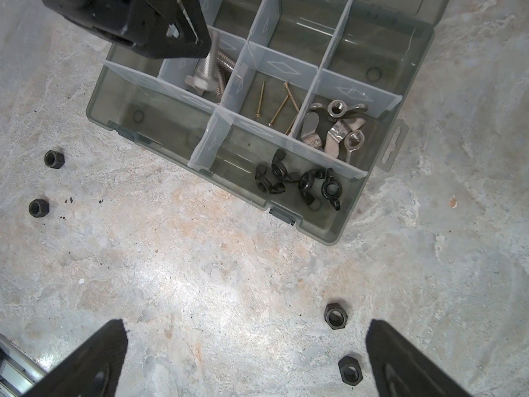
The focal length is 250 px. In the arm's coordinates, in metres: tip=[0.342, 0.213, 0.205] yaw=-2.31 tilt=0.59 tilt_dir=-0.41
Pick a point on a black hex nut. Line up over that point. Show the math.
Black hex nut: pixel (351, 371)
Going straight down, the gripper lands at: (278, 256)
Offset right in the picture ≈ 0.074 m
Offset up in the picture ≈ -0.107 m
Picture right, in the arm's axes = (cos(yaw), sin(yaw)) = (cos(-2.31), sin(-2.31)) = (-0.674, -0.739)
Picture up, in the arm's axes = (-sin(yaw), cos(yaw)) = (0.739, -0.674)
Move = offset right · picture right + offset up · picture up = 0.074 · (-0.674, -0.739) + (-0.107) · (0.739, -0.674) = (-0.129, 0.017) m
Target = tip + move = (0.342, 0.213) + (-0.129, 0.017) = (0.213, 0.230) m
Distance to move = √((-0.129)² + 0.017²) = 0.130 m
Already lined up (within 0.02 m)? 0.130 ≥ 0.02, so no
